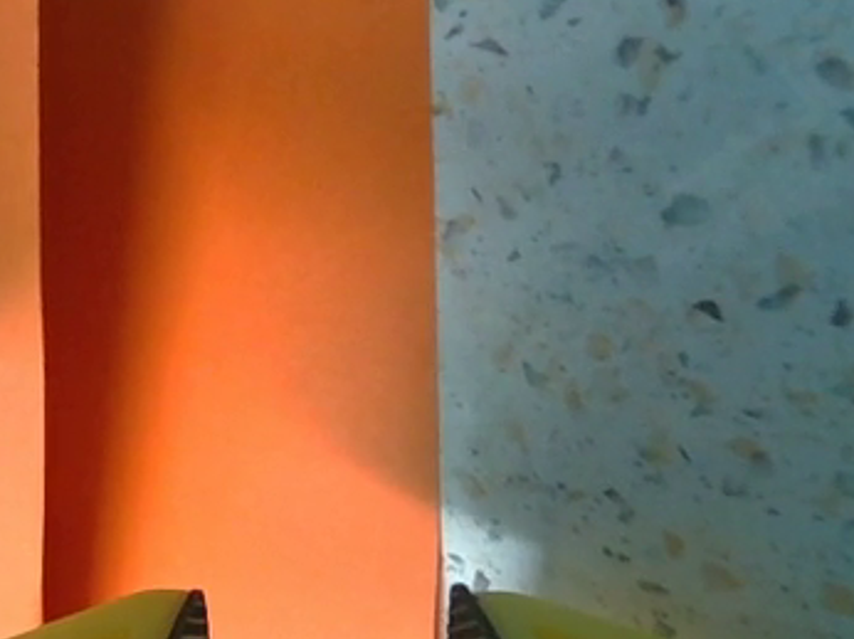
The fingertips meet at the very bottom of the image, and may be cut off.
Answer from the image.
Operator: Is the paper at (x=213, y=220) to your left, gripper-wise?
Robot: Yes
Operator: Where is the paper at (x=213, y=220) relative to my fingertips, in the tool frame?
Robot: Left by 1.4 cm / up by 2.7 cm / forward by 3.8 cm
